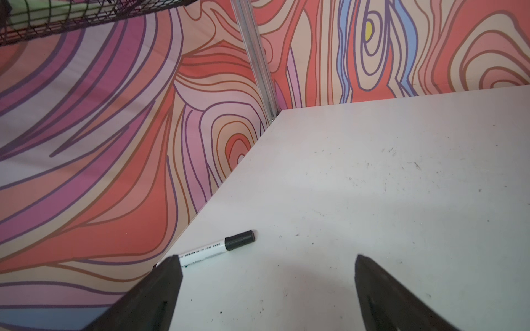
1. The marker pen sits on which side of the fingers, left or right?
left
2. If the end effector travels 2 inches straight along where it's pointed, does it stop short of the marker pen?
yes
